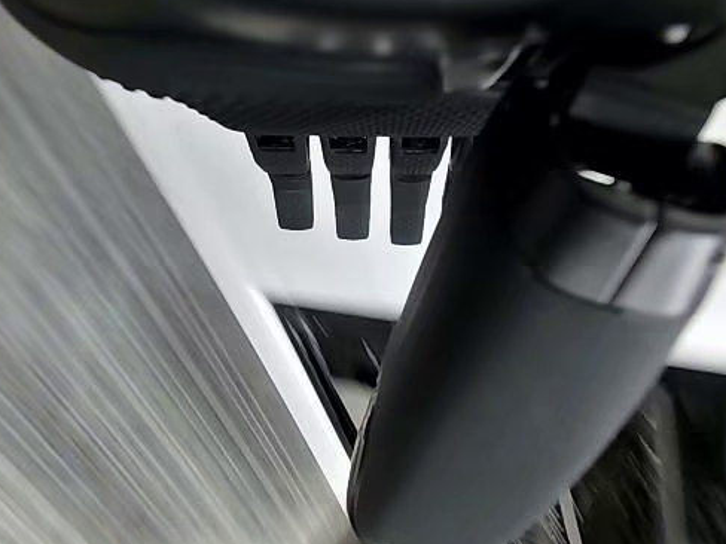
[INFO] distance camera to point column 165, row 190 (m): 0.65
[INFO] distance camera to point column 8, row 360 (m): 0.55
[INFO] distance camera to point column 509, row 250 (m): 0.05
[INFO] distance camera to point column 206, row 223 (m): 0.65
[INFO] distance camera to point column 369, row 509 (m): 0.07
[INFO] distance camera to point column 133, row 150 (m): 0.62
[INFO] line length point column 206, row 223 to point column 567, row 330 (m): 0.66
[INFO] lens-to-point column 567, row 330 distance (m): 0.05
